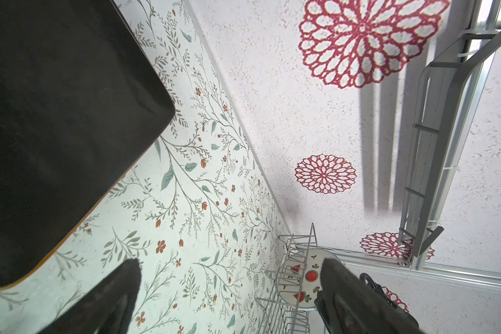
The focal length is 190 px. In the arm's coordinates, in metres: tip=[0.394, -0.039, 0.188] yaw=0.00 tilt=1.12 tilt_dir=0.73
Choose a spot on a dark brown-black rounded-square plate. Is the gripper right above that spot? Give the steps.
Dark brown-black rounded-square plate: at (44, 121)
Spot straight below the gripper: (68, 233)
Offset right in the picture: about -0.042 m
Offset up in the picture: about 0.086 m
Picture right, in the arm's axes = (cos(yaw), sin(yaw)) = (cos(0.00), sin(0.00)) = (1.000, 0.000)
Picture up, in the arm's axes = (-sin(yaw), cos(yaw)) = (0.000, 1.000)
Move = offset right * picture right + offset up * picture up = -0.042 * (1.000, 0.000) + 0.086 * (0.000, 1.000) = (-0.042, 0.086) m
Goal = tip + move = (0.394, -0.039) + (-0.042, 0.086) = (0.352, 0.047) m
Length of the move = sqrt((-0.042)^2 + 0.086^2) = 0.096 m
Lined up (within 0.02 m)? 0.096 >= 0.02, so no
